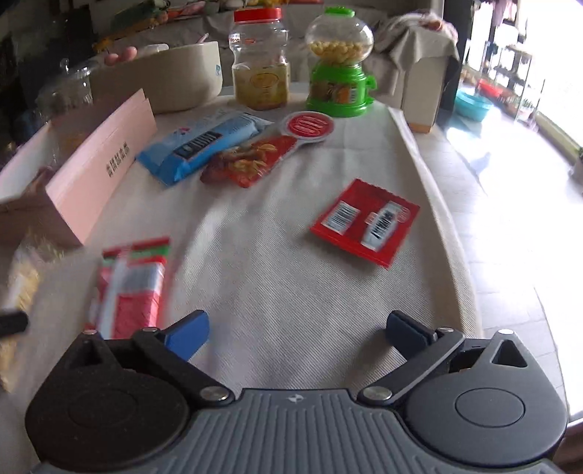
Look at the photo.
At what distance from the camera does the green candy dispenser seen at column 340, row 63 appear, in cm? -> 29.8 cm
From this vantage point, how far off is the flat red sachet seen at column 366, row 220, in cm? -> 19.8 cm
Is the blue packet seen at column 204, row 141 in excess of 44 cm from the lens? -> no
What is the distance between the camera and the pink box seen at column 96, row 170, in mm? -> 210 mm
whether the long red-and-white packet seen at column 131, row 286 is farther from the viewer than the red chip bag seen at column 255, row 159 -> no
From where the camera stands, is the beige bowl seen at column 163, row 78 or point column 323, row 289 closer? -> point column 323, row 289
